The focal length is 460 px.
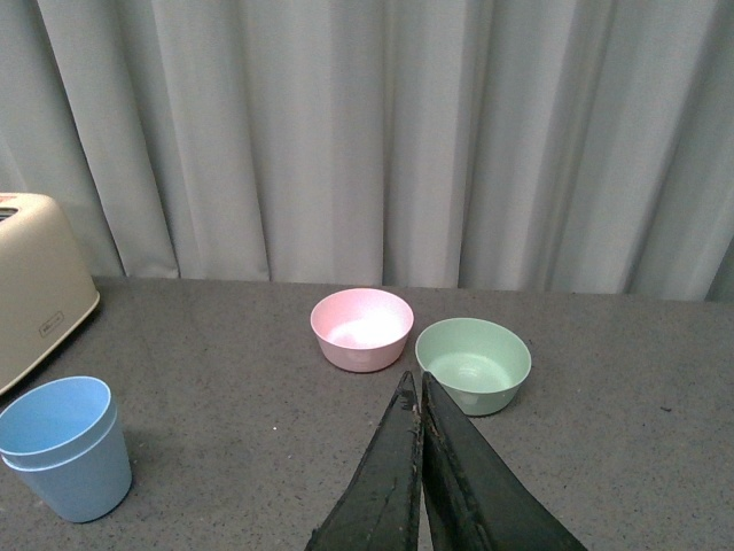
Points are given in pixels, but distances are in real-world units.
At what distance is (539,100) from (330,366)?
404mm

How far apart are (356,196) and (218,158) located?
0.594 feet

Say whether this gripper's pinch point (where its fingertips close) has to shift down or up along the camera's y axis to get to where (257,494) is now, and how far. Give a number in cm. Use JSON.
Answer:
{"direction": "down", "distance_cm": 15.9}

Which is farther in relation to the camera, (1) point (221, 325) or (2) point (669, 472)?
(1) point (221, 325)

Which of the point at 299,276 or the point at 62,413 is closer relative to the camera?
the point at 62,413

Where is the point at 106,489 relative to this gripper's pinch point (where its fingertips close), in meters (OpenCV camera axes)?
(-0.213, 0.141, 0.255)

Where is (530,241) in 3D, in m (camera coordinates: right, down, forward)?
(0.229, -0.055, 0.643)

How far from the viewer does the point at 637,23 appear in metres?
0.52

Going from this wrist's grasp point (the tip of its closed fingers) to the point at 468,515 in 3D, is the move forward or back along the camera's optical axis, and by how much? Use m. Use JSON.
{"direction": "back", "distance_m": 0.038}

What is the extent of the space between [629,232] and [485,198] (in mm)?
201

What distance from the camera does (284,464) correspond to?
41.2 centimetres

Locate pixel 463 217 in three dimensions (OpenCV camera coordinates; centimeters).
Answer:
(13.6, -9.0, 64.7)

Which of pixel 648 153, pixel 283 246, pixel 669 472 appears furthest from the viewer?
pixel 283 246

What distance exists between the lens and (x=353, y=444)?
0.43 metres

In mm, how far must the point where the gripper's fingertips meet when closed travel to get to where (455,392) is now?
350

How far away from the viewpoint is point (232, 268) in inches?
26.80

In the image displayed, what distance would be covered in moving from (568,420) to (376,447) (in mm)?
441

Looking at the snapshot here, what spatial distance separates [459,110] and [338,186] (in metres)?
0.17

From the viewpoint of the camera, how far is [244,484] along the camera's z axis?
1.292 ft

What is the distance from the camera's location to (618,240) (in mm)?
634

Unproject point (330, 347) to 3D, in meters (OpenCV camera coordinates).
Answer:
(-0.040, 0.072, 0.495)

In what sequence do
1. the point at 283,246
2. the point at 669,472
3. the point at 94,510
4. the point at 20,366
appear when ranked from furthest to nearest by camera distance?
the point at 283,246 → the point at 20,366 → the point at 669,472 → the point at 94,510

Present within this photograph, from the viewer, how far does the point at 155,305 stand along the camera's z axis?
63.3 cm

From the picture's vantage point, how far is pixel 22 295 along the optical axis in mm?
490

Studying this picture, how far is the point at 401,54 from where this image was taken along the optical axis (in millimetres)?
544

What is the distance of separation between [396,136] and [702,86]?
0.37 metres

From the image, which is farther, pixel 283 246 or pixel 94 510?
pixel 283 246
